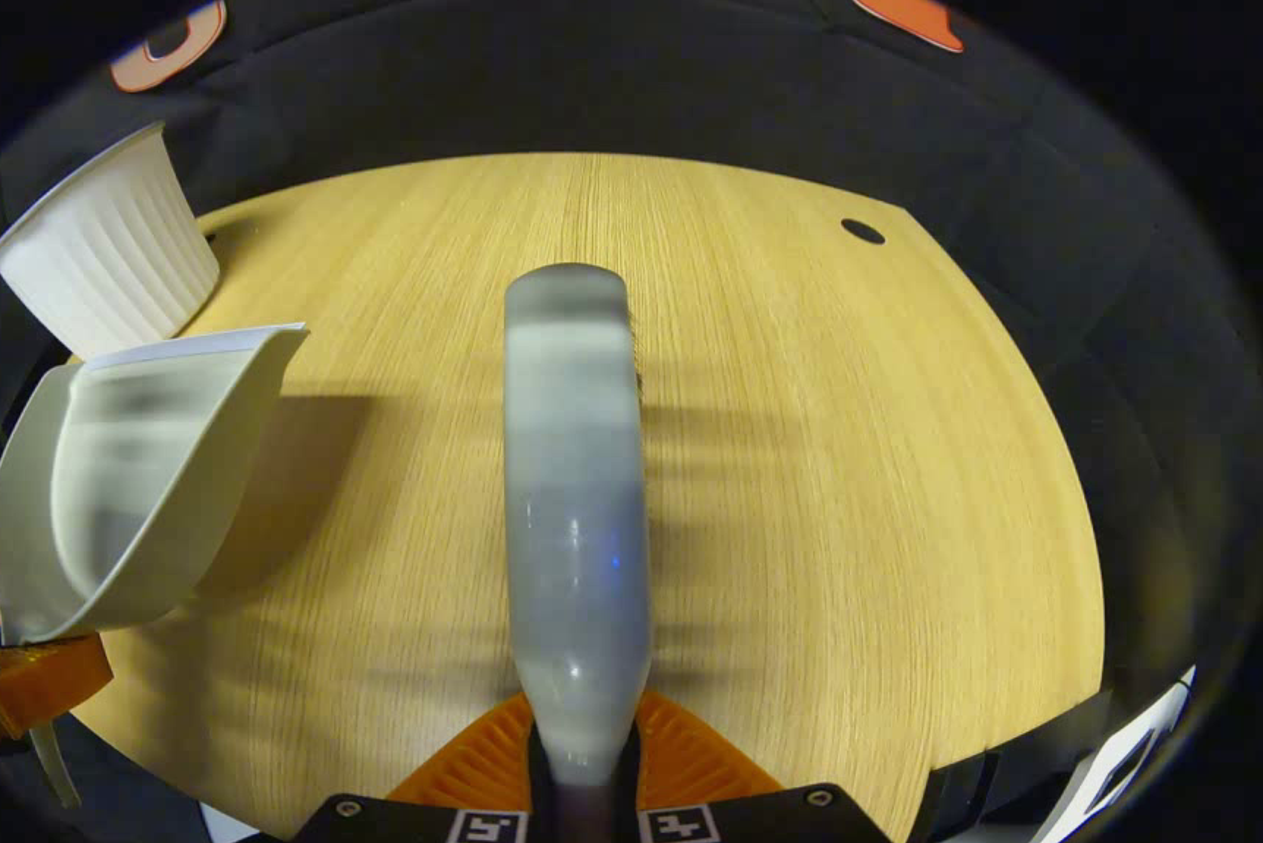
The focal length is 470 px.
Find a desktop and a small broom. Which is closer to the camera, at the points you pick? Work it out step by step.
Desktop: pixel (830, 497), depth ~ 18.9 cm
Small broom: pixel (573, 497), depth ~ 10.7 cm
Depths: 10.7 < 18.9
Closer: small broom
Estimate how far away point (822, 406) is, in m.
0.213
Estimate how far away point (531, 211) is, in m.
0.304
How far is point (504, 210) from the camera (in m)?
0.307
